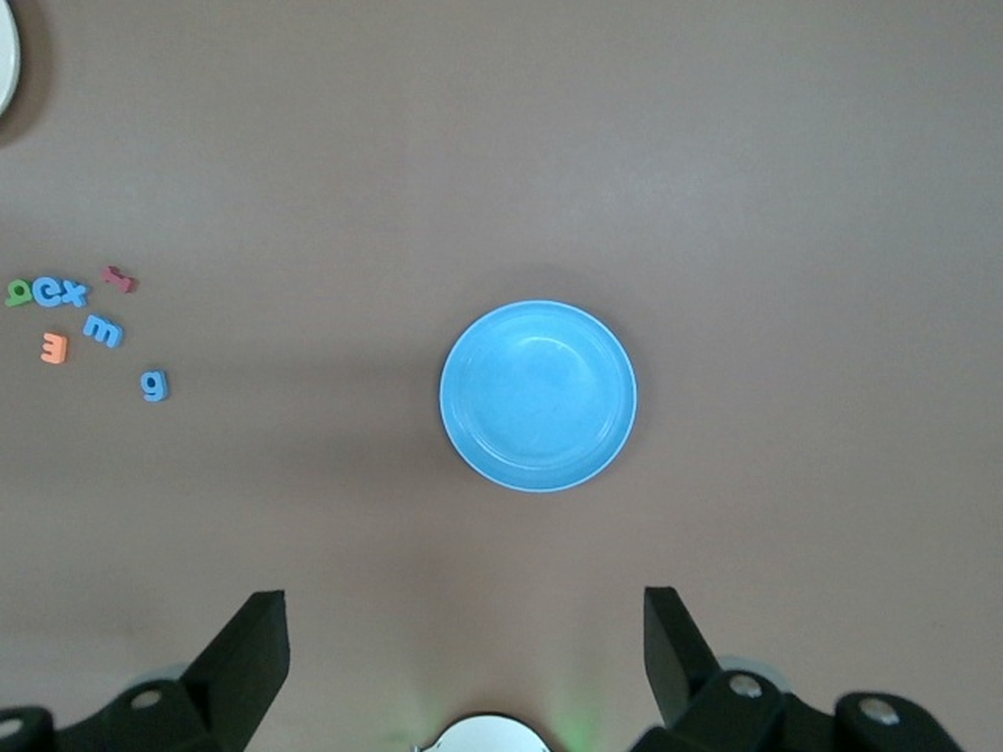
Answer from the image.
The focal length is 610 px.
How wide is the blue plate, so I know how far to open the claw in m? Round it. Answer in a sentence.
The real width of the blue plate is roughly 0.20 m.

